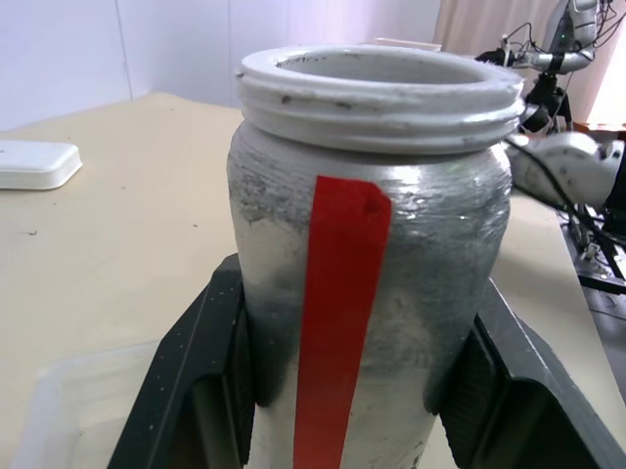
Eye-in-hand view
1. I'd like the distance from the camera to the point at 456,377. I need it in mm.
69 mm.
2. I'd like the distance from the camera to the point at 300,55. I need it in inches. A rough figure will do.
3 in.
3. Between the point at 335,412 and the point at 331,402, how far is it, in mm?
3 mm.
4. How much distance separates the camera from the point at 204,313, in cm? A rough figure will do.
7 cm.
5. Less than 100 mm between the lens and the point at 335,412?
Yes.
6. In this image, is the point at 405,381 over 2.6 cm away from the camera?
Yes.
